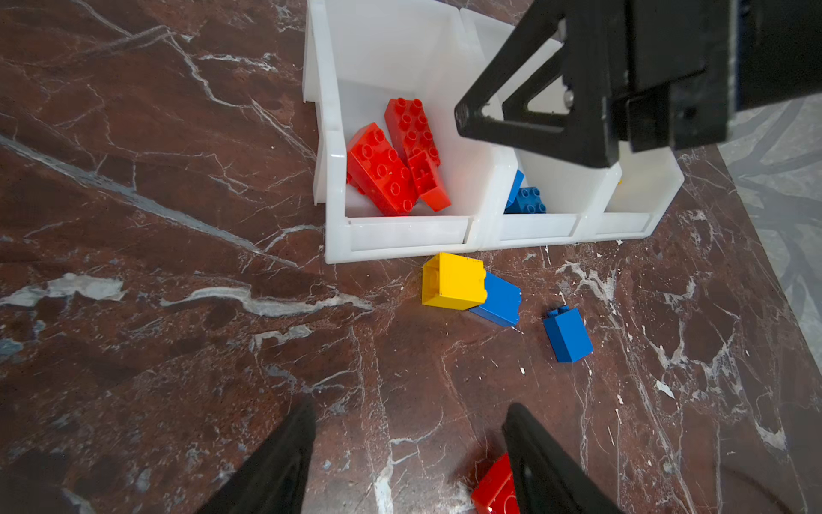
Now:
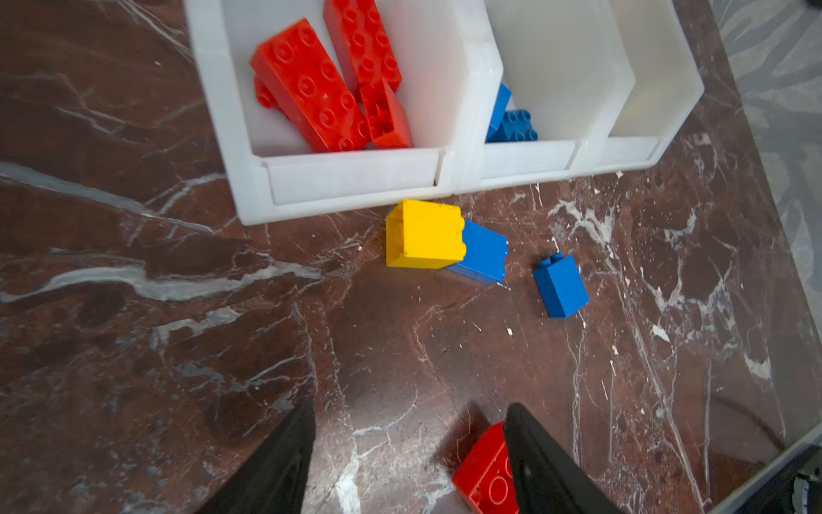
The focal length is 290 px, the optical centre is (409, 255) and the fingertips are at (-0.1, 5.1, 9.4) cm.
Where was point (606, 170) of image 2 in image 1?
[605, 238]
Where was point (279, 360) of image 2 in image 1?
[337, 371]
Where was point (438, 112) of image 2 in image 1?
[469, 191]
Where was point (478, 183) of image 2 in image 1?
[497, 243]
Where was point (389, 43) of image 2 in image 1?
[432, 138]
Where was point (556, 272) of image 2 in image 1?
[563, 321]
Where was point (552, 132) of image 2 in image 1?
[559, 206]
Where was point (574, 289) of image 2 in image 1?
[579, 337]
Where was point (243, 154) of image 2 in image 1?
[339, 214]
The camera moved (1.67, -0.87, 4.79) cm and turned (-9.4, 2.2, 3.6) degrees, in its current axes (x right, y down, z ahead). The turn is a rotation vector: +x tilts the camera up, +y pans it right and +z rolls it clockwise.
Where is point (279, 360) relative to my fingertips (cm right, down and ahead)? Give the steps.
Match in image 1: (337, 371)
Lens distortion: small
Without the rotation = (337, 371) rotated by (9.4, -2.2, -3.6) degrees = (335, 324)
Disparity in x = 335 − 279 = 56 px
Pixels from centre = 335 − 409 = -74 px
Depth = (focal length × move right − pixels from centre × move ahead) ÷ disparity = (290 × 1.67 − (-74) × 4.79) ÷ 56 = (484.3 − (-354.46)) ÷ 56 = 838.76 ÷ 56 = 15.0 cm
Right of the camera ≈ -6.8 cm
Down from the camera ≈ 5.1 cm
Offset = (right, down, depth) − fingertips = (-6.8, 5.1, 15.0) − (-0.1, 5.1, 9.4) = (-6.7, 0.0, 5.6) cm
Between the fingers? no
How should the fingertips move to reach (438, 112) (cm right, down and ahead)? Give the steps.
Match in image 1: (469, 191)
Lens distortion: small, but non-square pixels can throw off triangulation
Depth ≈ 16.7 cm
Right of the camera ≈ 1.6 cm
Down from the camera ≈ -7.7 cm
Offset = (right, down, depth) − fingertips = (1.6, -7.7, 16.7) − (-0.1, 5.1, 9.4) = (1.7, -12.8, 7.3) cm
Between the fingers? no
